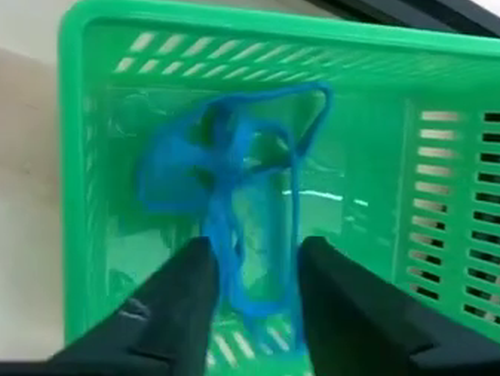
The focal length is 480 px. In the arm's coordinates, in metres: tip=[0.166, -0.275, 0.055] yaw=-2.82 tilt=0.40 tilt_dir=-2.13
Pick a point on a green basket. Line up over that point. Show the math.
Green basket: at (432, 174)
Spot straight below the gripper: (190, 214)
Error right in the image ≈ 0.096 m
Error up in the image ≈ 0.012 m
Image right, in the arm's axes = (cos(yaw), sin(yaw)) = (cos(-2.82), sin(-2.82)) = (-0.949, -0.316)
Image up, in the arm's axes = (-sin(yaw), cos(yaw)) = (0.316, -0.949)
Move = error right · image right + error up · image up = 0.096 · (-0.949, -0.316) + 0.012 · (0.316, -0.949) = (-0.087, -0.042) m
Target = tip + move = (0.166, -0.275) + (-0.087, -0.042) = (0.079, -0.317) m
Length of the move = √((-0.087)² + (-0.042)²) = 0.097 m
Lined up to begin with (within 0.02 m)? 0.097 ≥ 0.02, so no
